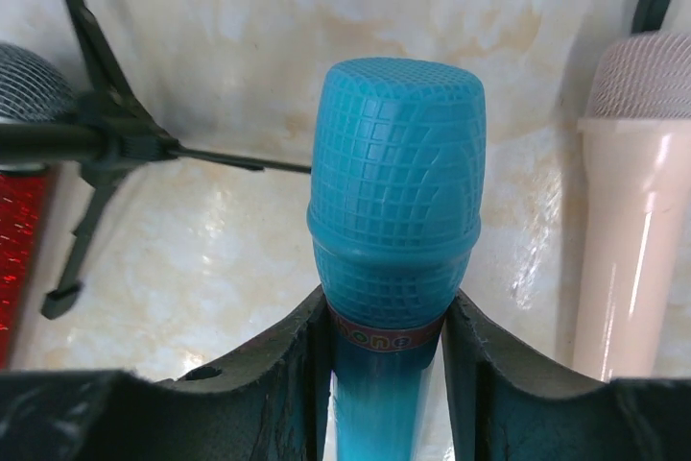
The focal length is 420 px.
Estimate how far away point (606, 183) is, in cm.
16.4
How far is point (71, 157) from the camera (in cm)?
15.7
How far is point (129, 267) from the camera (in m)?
0.232
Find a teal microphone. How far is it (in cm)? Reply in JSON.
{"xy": [399, 143], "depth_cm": 8.5}
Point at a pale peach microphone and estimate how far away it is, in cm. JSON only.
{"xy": [651, 125], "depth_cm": 14.3}
